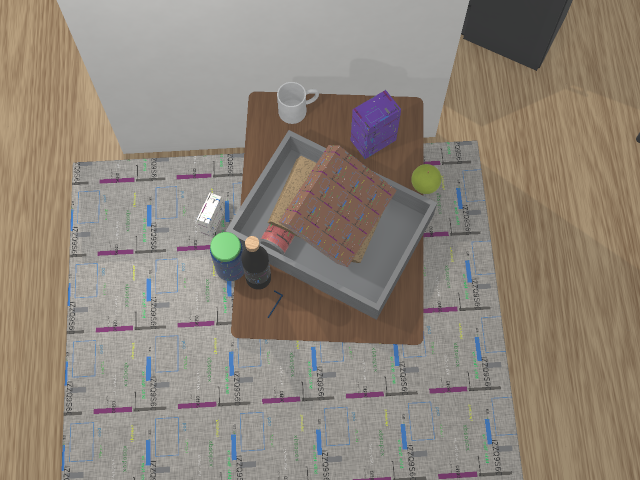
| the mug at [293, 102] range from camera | 2.39m |
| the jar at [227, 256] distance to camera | 2.09m |
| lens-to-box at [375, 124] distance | 2.19m |
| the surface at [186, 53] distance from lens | 2.56m |
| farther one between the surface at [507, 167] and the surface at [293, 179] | the surface at [507, 167] |
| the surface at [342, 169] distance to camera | 2.10m |
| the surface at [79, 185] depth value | 2.31m |
